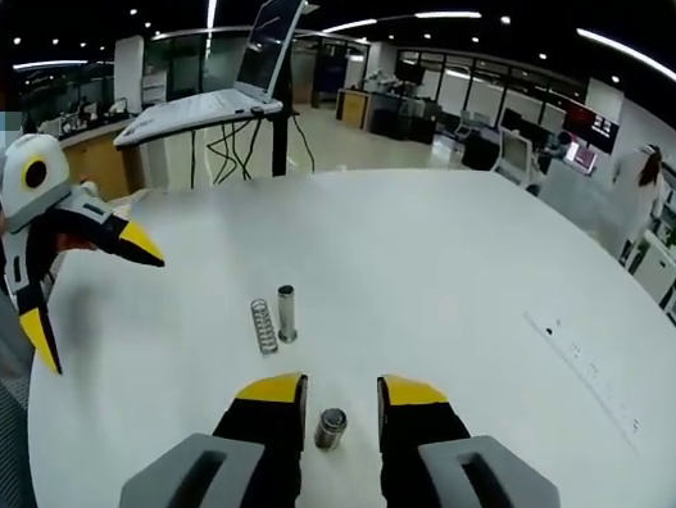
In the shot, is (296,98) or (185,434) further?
(296,98)

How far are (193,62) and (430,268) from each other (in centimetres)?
663.0

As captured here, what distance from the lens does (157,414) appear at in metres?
0.146

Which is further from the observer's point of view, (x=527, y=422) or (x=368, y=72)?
(x=368, y=72)

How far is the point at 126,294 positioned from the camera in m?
0.230

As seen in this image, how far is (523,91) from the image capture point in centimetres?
404.9

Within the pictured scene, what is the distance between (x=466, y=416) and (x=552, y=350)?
0.163m

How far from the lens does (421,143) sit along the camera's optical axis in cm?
487.3

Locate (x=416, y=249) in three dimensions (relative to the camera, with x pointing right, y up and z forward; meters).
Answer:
(0.108, 0.006, 0.366)

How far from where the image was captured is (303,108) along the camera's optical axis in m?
5.636

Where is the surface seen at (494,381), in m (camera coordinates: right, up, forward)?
(0.149, -0.121, 0.207)

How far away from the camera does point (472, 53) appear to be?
420.1 cm

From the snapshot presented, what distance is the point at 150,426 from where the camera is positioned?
13.6 centimetres

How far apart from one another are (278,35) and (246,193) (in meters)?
0.280

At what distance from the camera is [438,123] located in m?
5.123

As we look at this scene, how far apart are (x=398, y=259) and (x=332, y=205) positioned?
15.3 centimetres

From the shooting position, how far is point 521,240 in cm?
44.7

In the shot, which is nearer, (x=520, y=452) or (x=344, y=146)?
(x=520, y=452)

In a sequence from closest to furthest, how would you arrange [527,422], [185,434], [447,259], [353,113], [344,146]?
1. [185,434]
2. [527,422]
3. [447,259]
4. [344,146]
5. [353,113]

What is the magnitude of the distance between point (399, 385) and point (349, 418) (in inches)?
4.25

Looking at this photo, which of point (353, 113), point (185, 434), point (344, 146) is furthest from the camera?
point (353, 113)

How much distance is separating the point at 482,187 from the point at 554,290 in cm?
40.9

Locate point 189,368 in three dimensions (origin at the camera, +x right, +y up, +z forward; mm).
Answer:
(-123, -94, 186)
